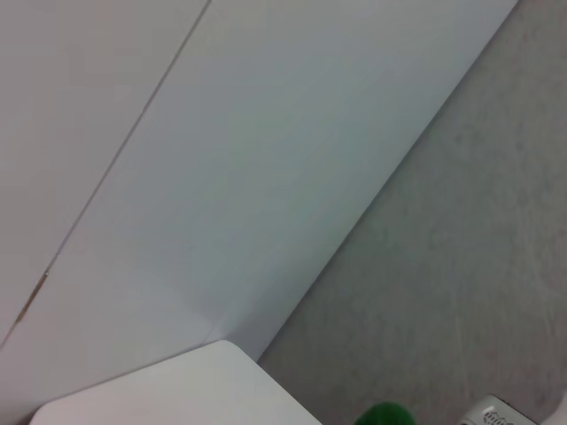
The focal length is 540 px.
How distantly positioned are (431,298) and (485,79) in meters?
0.414

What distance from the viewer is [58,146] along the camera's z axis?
0.310 m

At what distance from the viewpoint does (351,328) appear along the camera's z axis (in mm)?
1062

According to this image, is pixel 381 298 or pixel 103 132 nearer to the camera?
pixel 103 132

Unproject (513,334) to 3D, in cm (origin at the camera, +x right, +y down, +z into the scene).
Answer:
(41.1, 20.9, 95.0)

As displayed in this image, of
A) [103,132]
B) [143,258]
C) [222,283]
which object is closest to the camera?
[103,132]

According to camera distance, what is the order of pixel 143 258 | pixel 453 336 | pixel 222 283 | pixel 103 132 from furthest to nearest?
pixel 453 336, pixel 222 283, pixel 143 258, pixel 103 132

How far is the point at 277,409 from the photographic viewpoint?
72.1cm

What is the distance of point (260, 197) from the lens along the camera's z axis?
0.583 metres

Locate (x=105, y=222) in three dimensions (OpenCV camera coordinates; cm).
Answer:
(-12.3, 0.6, 39.0)

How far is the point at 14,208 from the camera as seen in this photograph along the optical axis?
1.030 feet

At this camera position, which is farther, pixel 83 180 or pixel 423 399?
pixel 423 399

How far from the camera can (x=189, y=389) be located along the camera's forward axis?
0.638m

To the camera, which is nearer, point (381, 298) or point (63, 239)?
point (63, 239)

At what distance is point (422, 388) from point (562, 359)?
24.3 centimetres

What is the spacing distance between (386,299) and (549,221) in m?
0.316

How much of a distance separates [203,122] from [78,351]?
232 mm

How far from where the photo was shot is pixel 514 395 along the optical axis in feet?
3.094

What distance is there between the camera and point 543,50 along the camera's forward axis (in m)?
0.960

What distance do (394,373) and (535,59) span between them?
62.5cm

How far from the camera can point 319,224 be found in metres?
0.842

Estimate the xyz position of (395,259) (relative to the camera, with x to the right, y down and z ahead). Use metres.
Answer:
(0.226, 0.086, 1.033)

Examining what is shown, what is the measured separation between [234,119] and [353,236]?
658mm
